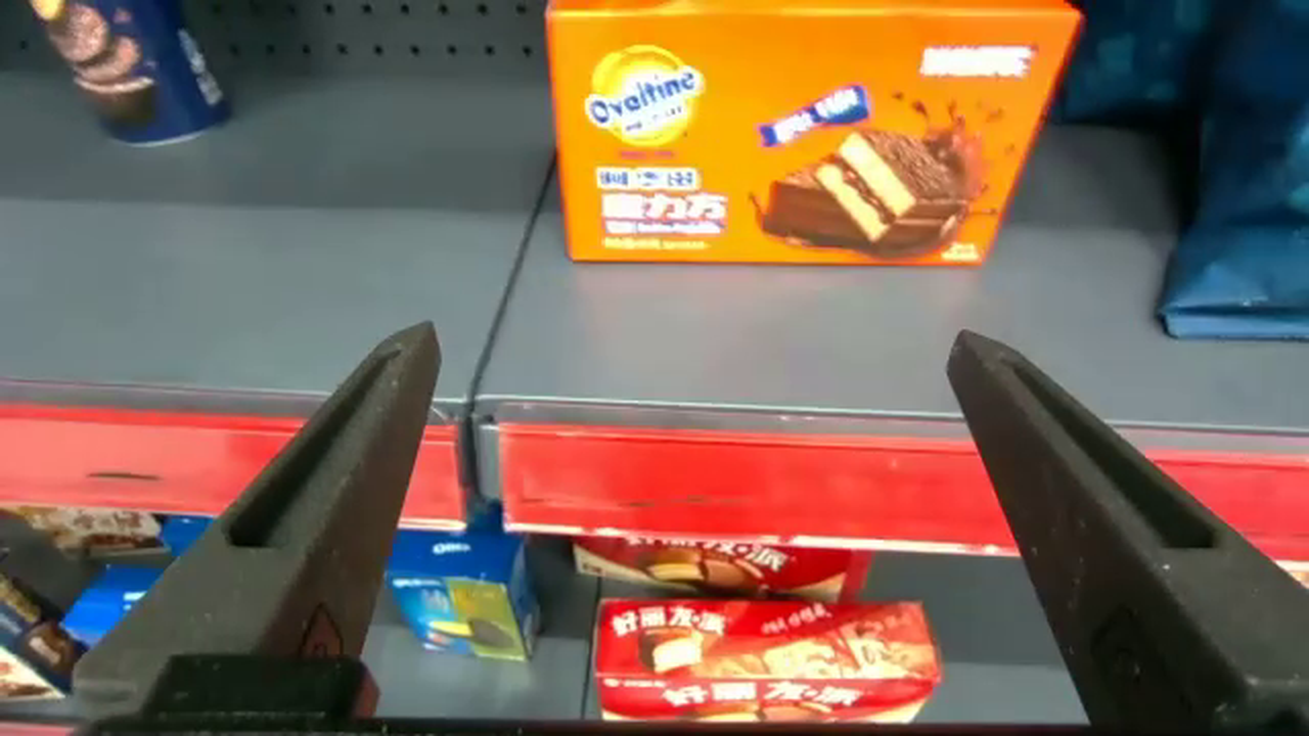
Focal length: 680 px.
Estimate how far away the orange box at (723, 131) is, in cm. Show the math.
Real size ~ 18.5 cm
Endpoints: (557, 131), (1033, 131)
Size in pixels = 1033 - 557 = 476 px
Depth = focal length * real size / size in pixels = 680 * 18.5 / 476 = 26.4 cm
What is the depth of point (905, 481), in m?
0.238
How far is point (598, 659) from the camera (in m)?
0.477
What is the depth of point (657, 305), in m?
0.287
